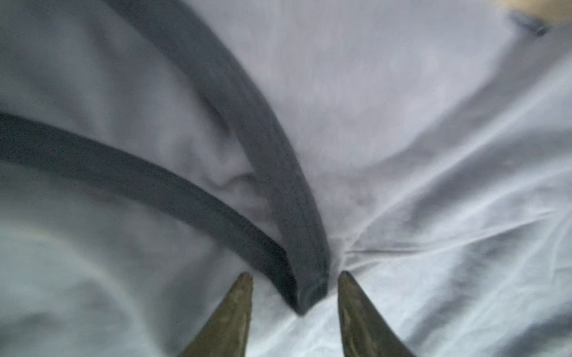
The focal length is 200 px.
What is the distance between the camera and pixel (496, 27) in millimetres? 104 millimetres
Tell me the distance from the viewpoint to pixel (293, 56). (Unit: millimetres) 88 millimetres
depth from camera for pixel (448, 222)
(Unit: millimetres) 114 millimetres
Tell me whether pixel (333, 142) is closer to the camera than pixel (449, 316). Yep
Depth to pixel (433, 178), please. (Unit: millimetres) 111 millimetres
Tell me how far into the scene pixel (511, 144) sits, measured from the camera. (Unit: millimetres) 115 millimetres
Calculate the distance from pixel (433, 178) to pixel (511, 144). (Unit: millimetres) 51 millimetres
